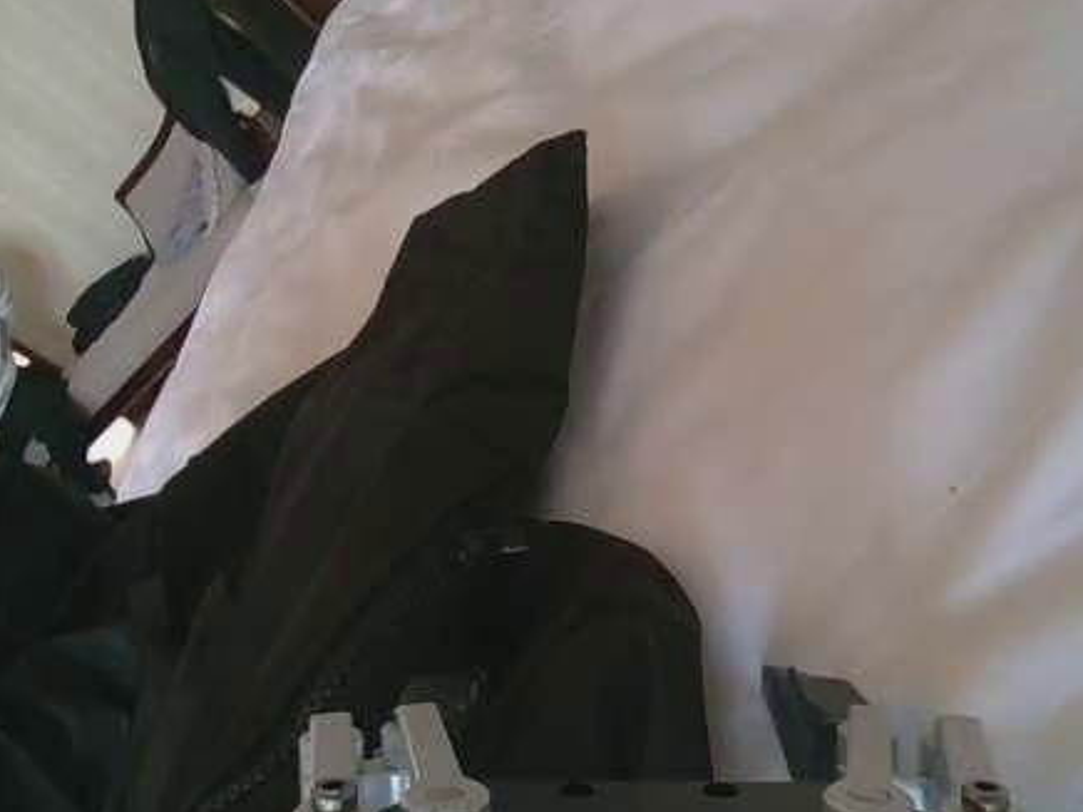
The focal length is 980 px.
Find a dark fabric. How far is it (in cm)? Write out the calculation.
Position in the image: (105, 299)
Endpoints: (72, 335), (145, 254)
Size in pixels = √((145 - 72)² + (335 - 254)²) = 109 px
Real size ≈ 44.3 cm
Depth = focal length · real size / size in pixels = 980 · 44.3 / 109 = 398.3 cm
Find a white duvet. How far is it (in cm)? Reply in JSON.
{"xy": [977, 381], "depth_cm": 21.7}
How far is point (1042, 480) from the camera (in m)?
0.193
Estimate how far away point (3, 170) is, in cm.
365.0
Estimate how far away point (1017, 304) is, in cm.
22.0
